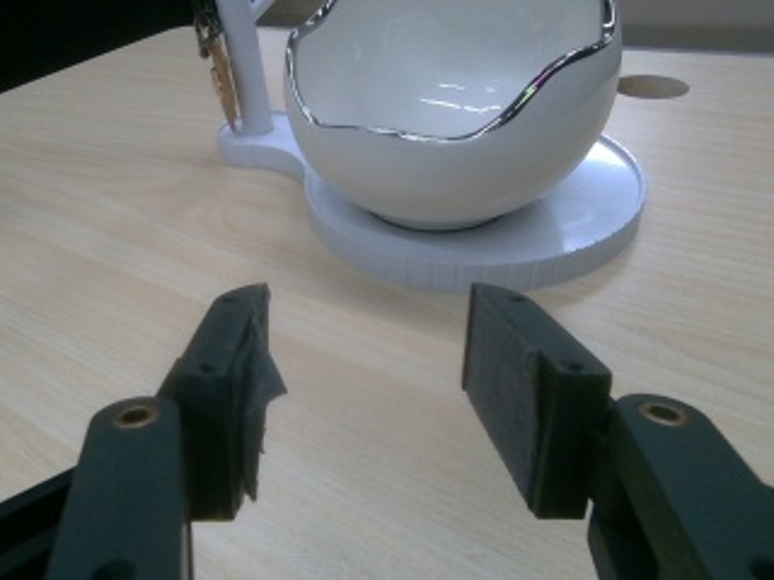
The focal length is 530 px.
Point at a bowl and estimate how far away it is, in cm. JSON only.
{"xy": [451, 93], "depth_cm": 26.3}
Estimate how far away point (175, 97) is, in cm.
45.5
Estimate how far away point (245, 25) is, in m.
0.30
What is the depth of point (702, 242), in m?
0.23
